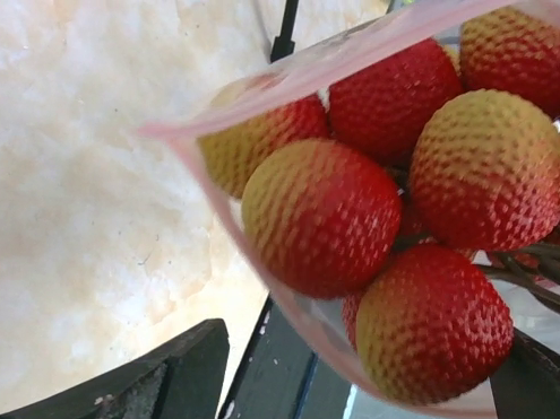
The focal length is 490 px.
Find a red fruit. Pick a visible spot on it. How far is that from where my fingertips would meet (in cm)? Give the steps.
Where the fingertips would meet: at (353, 334), depth ≈ 14.9 cm
Red fruit: at (319, 202), depth ≈ 10.3 cm
Ahead = object depth − fingertip depth = 10.3 − 14.9 = -4.6 cm
Right of the fingertips ≈ -0.7 cm
Down from the fingertips ≈ -3.4 cm
Straight-line distance = √(ahead² + right² + down²) = √((-4.6)² + (-0.7)² + (-3.4)²) = 5.8 cm
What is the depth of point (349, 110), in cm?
11.5
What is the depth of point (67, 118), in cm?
23.5
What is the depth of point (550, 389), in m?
0.099
